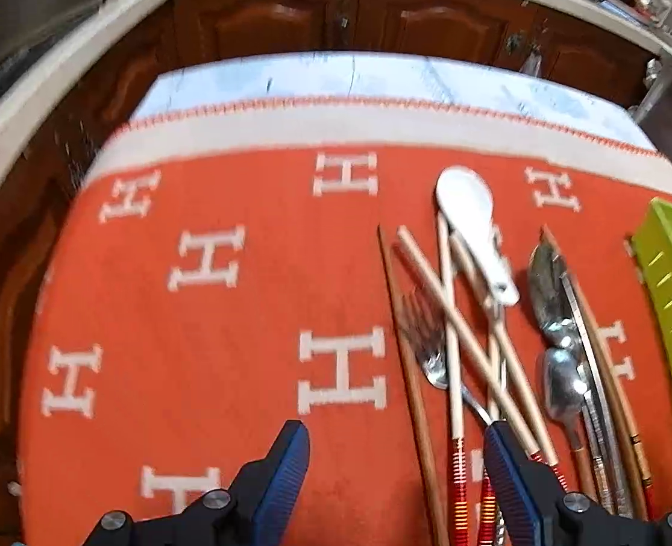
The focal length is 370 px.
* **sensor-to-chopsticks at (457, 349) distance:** 190 mm
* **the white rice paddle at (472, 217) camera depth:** 238 mm
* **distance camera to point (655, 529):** 46 mm
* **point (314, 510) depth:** 152 mm
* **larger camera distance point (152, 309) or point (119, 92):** Point (119, 92)
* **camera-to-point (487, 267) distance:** 204 mm
